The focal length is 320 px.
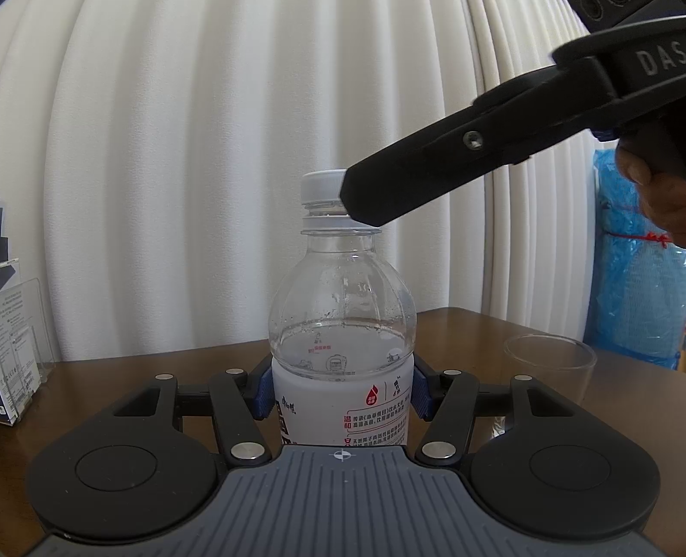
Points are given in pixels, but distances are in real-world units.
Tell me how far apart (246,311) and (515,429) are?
0.452 meters

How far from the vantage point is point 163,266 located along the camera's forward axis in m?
0.404

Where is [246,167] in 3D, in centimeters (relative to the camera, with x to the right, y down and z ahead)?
(-14.4, -16.6, 44.4)

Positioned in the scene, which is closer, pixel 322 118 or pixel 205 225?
pixel 205 225

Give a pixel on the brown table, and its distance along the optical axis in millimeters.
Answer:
[149,364], 354 millimeters

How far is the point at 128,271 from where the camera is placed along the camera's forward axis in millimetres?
378

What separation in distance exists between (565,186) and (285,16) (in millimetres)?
925

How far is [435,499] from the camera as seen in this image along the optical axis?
4.5 cm

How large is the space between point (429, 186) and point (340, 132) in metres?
0.493

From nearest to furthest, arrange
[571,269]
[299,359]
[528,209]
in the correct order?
[299,359] → [528,209] → [571,269]

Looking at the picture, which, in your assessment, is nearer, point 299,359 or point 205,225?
point 299,359

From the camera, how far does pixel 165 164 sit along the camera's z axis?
38.9 centimetres

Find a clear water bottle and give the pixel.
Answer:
[343, 307]

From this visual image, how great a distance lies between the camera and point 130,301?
1.265 feet

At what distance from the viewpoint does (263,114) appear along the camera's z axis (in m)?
0.445

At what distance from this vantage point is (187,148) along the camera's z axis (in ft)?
1.341

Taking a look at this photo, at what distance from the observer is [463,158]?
72mm

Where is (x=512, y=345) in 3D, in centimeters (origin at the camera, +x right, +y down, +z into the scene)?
(12.6, 5.0, 21.3)

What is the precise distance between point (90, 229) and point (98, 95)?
0.205m

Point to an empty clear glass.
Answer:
(549, 368)

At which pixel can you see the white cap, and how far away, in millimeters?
(319, 185), 99 millimeters
